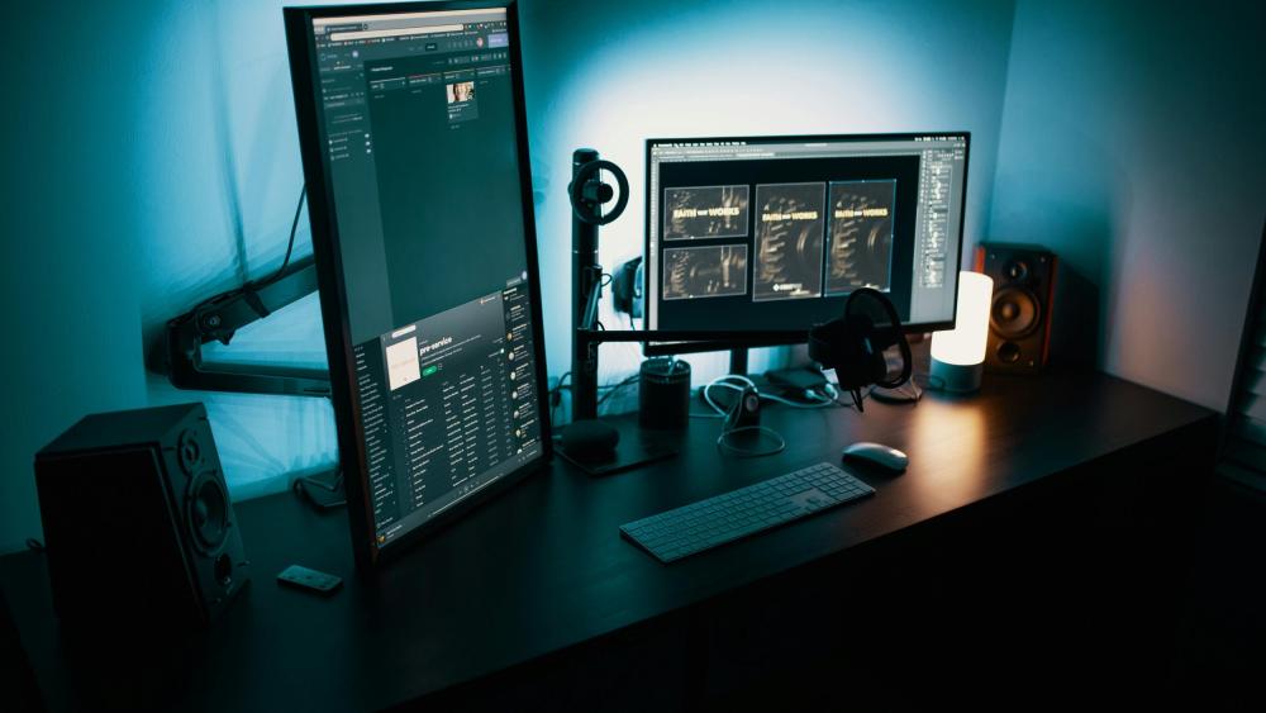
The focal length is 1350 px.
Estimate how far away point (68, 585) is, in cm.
171.4
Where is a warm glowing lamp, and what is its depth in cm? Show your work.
Pixel: (964, 337)
Edge pixels: (948, 390), (980, 274)
Apparent span = sqrt((980 - 948)^2 + (390 - 274)^2) = 120 px
True span: about 22.5 cm
Depth = focal length * true span / apparent span = 1350 * 22.5 / 120 = 253.1 cm
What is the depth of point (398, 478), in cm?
188.5
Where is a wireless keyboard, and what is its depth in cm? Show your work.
Pixel: (745, 512)
Edge pixels: (631, 540), (861, 481)
Apparent span = sqrt((861 - 631)^2 + (540 - 481)^2) = 237 px
True span: about 35.6 cm
Depth = focal length * true span / apparent span = 1350 * 35.6 / 237 = 202.8 cm
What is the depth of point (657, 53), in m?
2.33
